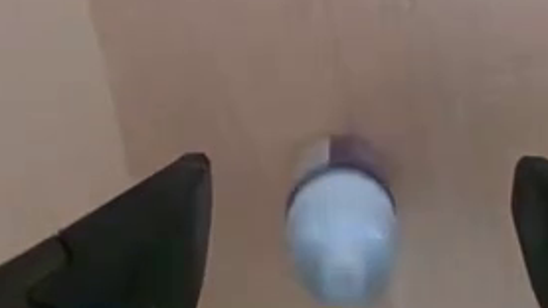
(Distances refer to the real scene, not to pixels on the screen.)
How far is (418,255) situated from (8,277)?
0.272ft

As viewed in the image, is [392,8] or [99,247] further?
[392,8]

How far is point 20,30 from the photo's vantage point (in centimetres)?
12.8

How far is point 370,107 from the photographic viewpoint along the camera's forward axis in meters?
0.124

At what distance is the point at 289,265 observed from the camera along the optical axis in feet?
0.437

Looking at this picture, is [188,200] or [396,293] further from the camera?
[396,293]

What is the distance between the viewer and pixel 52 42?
128 millimetres

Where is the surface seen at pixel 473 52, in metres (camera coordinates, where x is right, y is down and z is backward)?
(0.038, -0.019, -0.120)

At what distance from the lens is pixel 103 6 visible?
0.125 meters

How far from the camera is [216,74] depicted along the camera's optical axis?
0.413ft

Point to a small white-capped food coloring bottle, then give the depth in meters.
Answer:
[339,226], 0.093 meters

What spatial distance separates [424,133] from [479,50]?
0.063ft

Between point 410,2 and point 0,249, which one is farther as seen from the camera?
point 0,249

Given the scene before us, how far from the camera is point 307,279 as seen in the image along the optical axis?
95mm

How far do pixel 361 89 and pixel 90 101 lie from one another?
2.13 inches

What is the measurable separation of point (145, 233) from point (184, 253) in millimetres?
15

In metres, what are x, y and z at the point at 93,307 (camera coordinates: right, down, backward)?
(-0.018, 0.015, -0.066)

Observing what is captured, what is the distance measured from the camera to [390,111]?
12.4cm
